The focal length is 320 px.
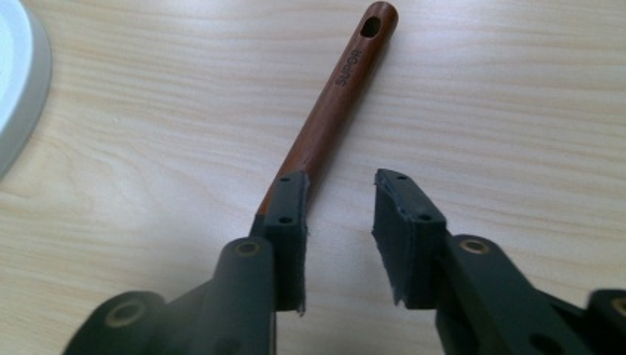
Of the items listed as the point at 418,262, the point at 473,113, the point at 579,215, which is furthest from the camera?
the point at 473,113

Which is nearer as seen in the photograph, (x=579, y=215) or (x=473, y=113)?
(x=579, y=215)

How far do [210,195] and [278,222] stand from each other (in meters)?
0.071

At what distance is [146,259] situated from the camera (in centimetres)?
12.9

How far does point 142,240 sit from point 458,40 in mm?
175

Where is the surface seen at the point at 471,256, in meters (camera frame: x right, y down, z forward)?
(0.033, 0.017, 0.067)

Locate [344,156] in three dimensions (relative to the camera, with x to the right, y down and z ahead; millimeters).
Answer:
(14, -9, 141)

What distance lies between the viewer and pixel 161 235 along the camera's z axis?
0.132 meters

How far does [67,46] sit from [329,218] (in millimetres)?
174

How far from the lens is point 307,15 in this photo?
6.79 inches

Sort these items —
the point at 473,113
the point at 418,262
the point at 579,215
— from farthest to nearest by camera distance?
the point at 473,113 > the point at 579,215 > the point at 418,262

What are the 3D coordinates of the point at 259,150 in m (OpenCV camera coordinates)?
(-0.024, -0.012, 0.145)

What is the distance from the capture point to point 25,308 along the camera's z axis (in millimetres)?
125

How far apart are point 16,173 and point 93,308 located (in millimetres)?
77

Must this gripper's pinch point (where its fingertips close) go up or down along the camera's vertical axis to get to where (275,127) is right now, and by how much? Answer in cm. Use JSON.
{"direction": "up", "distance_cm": 2.9}

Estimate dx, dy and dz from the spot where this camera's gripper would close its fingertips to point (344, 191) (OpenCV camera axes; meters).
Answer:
(0.005, -0.001, 0.023)

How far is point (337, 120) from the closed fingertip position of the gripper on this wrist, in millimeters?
39

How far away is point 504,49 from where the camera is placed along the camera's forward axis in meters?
0.158

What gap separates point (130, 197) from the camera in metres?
0.140

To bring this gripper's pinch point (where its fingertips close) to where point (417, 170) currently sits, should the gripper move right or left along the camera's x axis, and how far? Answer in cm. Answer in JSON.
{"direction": "right", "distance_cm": 3.6}

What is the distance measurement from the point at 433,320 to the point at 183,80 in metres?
0.155

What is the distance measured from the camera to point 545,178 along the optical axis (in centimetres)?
13.2

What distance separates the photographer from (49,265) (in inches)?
5.14

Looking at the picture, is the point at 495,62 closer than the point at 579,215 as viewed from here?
No

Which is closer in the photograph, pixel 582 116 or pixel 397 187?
pixel 397 187

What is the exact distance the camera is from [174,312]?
0.063 meters

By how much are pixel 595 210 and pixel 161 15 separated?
0.232 metres
